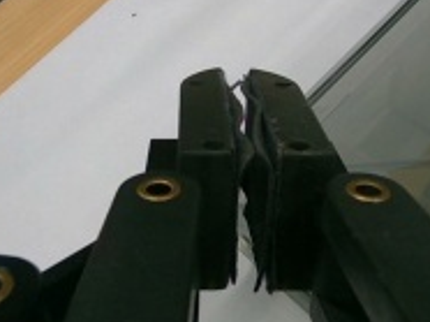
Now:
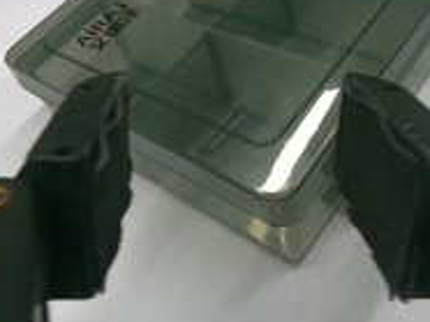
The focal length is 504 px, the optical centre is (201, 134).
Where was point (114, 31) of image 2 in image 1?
hidden
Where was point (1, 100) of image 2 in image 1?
hidden
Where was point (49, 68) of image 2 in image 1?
hidden
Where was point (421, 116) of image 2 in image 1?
on the gripper
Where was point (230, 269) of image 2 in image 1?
out of view
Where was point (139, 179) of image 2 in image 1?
out of view
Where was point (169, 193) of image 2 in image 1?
out of view
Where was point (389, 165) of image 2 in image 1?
on the gripper
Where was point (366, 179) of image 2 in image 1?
on the gripper
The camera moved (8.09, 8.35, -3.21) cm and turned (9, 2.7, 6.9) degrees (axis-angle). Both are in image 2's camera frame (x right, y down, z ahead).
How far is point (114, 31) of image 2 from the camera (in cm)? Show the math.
In image 1: hidden, so can't triangulate
Depth by eye ~ 19.7 cm
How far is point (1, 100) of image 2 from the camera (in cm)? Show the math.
In image 1: hidden, so can't triangulate
Depth by eye ~ 25.8 cm
